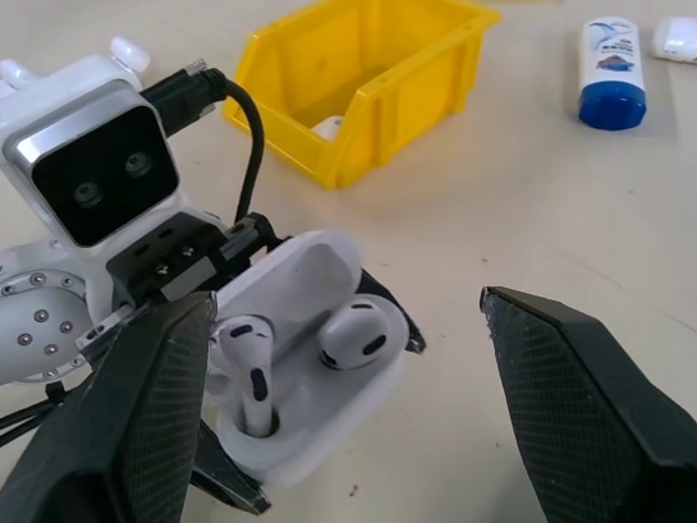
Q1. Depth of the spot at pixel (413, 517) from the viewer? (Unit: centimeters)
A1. Approximately 23.6 cm

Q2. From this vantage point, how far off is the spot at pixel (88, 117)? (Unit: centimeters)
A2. Approximately 13.7 cm

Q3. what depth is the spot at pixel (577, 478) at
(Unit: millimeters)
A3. Approximately 69 mm

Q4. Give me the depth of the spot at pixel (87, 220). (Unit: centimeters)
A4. Approximately 15.1 cm

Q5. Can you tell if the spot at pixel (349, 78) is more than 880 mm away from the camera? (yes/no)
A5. No

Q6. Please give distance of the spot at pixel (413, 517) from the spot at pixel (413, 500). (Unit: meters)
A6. Approximately 0.007 m

